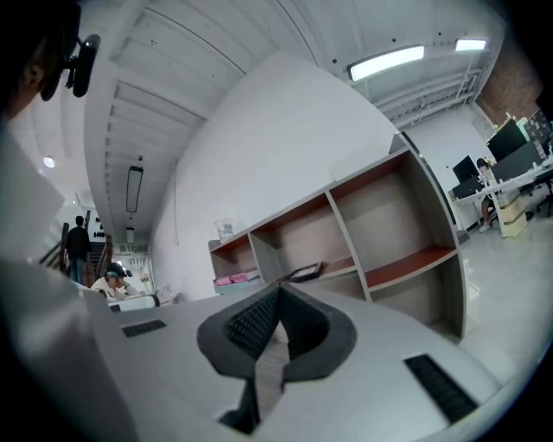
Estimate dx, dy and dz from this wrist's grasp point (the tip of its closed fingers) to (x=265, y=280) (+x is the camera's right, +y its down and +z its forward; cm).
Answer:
(-3.9, 16.2, 32.9)

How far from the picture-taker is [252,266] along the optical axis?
0.620 meters

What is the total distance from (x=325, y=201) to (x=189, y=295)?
154.7 cm

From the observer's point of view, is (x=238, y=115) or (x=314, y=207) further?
(x=238, y=115)

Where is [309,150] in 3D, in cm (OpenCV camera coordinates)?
(13.2, -29.1, 50.6)

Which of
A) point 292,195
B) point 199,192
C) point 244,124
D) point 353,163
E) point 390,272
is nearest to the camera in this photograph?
point 390,272

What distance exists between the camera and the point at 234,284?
0.456 meters

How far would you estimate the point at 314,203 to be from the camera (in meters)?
0.394

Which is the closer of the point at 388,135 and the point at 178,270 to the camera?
the point at 388,135

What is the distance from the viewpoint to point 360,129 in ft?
1.294

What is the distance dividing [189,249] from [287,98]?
1409 mm

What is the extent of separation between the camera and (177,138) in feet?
4.037

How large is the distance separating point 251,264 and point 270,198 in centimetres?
33.5

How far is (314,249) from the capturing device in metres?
0.472

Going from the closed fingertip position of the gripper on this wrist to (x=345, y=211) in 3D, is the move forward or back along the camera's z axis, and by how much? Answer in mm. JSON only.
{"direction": "forward", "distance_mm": 307}

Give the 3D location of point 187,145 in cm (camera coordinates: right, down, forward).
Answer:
(-121.2, -98.3, 138.5)

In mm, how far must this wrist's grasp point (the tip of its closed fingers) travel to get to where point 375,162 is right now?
372

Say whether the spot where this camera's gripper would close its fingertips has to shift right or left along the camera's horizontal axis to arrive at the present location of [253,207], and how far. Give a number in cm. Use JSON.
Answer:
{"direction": "left", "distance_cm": 11.9}

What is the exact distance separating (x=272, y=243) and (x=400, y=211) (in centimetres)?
48.6

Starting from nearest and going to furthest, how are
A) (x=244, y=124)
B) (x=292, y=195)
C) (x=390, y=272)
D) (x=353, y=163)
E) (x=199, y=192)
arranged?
(x=390, y=272) < (x=353, y=163) < (x=292, y=195) < (x=244, y=124) < (x=199, y=192)

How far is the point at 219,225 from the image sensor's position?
60.8 cm

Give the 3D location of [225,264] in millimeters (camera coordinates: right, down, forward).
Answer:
(-283, 239, 644)

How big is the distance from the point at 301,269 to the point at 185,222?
125.9cm

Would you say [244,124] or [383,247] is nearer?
[383,247]

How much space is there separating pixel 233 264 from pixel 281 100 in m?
0.989

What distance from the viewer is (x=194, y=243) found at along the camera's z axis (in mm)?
1011

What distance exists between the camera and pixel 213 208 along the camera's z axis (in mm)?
857
